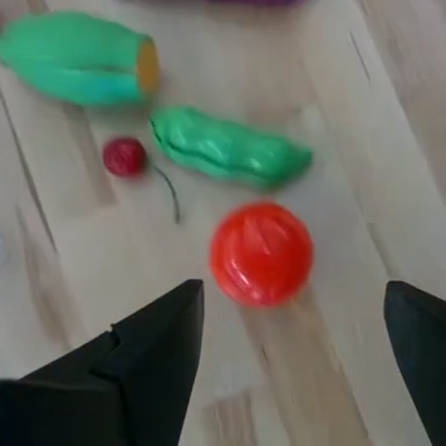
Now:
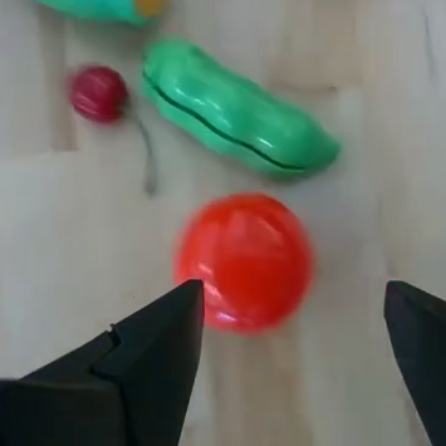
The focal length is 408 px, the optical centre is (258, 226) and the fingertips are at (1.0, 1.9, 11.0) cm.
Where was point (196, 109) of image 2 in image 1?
[201, 151]
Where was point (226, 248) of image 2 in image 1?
[245, 246]
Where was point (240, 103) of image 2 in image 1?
[230, 140]
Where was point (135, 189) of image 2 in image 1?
[167, 221]
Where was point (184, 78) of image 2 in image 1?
[185, 131]
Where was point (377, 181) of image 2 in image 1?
[347, 173]
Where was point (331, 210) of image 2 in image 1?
[317, 203]
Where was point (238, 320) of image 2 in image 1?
[264, 298]
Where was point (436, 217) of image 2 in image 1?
[401, 192]
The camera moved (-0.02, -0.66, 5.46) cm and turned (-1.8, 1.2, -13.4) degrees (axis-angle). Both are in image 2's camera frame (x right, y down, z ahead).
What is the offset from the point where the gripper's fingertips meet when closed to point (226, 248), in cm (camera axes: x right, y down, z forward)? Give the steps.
Match in image 1: (245, 246)
Lens distortion: small
With the camera's turn undone = (245, 246) rotated by (1.8, -1.2, 13.4) degrees = (234, 229)
Shift in y = 229 - 248 = -19 px
Pixels from centre = 229 - 226 = 3 px
Depth = (focal length × move down - pixels from centre × move ahead) / shift = (408 × (-0.66) - 3 × 5.46) / (-19) = (-269.28 - 16.38) / (-19) = -285.66 / (-19) = 15.0 cm
Right of the camera = (x - centre x) × depth / focal length = (226 - 258) × 15.0 / 408 = -1.2 cm
Down from the camera = (y - centre y) × depth / focal length = (248 - 226) × 15.0 / 408 = 0.8 cm
From the fingertips = (right, down, depth) - fingertips = (-1.2, 0.8, 15.0) - (1.0, 1.9, 11.0) = (-2.2, -1.1, 4.0) cm
Is that point where the fingertips would close? no
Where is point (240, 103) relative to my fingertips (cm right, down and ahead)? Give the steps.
Match in image 1: (230, 140)
Lens distortion: small
With the camera's turn undone = (230, 140) rotated by (1.8, -1.2, 13.4) degrees = (244, 121)
Shift in y = 121 - 103 = 18 px
Pixels from centre = 121 - 226 = -105 px
Depth = (focal length × move down - pixels from centre × move ahead) / shift = (408 × (-0.66) - (-105) × 5.46) / 18 = (-269.28 - (-573.3)) / 18 = 304.02 / 18 = 16.9 cm
Right of the camera = (x - centre x) × depth / focal length = (240 - 258) × 16.9 / 408 = -0.7 cm
Down from the camera = (y - centre y) × depth / focal length = (103 - 226) × 16.9 / 408 = -5.1 cm
From the fingertips = (right, down, depth) - fingertips = (-0.7, -5.1, 16.9) - (1.0, 1.9, 11.0) = (-1.7, -7.0, 5.9) cm
Is that point where the fingertips would close? no
